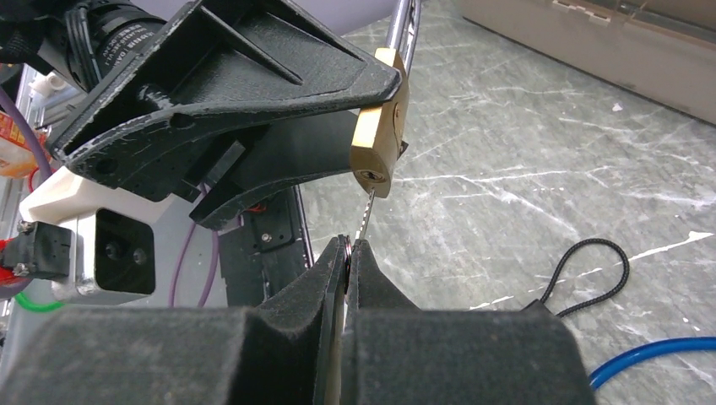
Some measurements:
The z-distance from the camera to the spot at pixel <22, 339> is 55.5 centimetres.
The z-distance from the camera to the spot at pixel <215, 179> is 20.9 centimetres.
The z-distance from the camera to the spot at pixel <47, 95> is 81.4 centimetres.
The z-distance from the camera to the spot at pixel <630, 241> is 39.8 centimetres.
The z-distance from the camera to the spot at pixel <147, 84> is 13.8 centimetres.
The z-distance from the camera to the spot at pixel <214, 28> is 14.4 centimetres.
